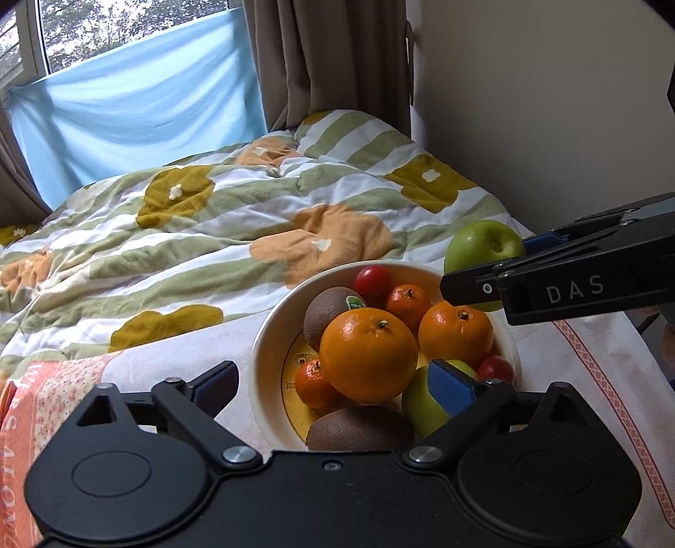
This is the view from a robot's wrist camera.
nearer item, pixel <337, 106> vs pixel <74, 298> ... pixel <74, 298>
pixel <344, 117> depth estimate (inches) ... 36.0
pixel <235, 322> minus pixel <590, 283> depth (inches) ... 9.3
sensor-to-pixel <237, 177> distance (inches) ... 29.0
pixel <419, 456> depth (from camera) (inches) ... 2.4
